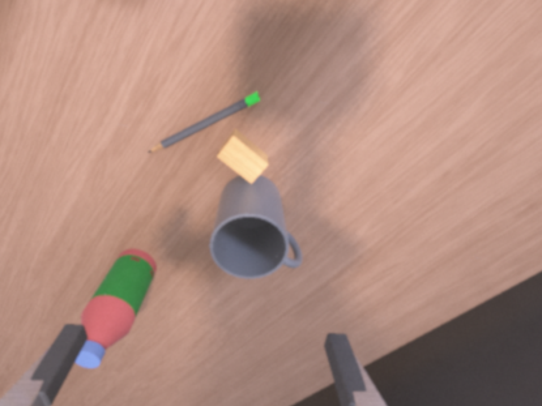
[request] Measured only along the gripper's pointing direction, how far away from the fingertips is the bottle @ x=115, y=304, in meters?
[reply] approximately 0.182 m
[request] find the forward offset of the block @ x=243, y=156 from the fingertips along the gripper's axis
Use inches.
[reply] approximately 9.7 in
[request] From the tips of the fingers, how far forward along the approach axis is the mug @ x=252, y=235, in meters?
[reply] approximately 0.260 m
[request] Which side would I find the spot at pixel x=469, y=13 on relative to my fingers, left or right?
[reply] right
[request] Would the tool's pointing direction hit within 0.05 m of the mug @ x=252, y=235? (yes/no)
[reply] no
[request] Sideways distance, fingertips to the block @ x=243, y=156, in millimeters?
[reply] right by 16 mm
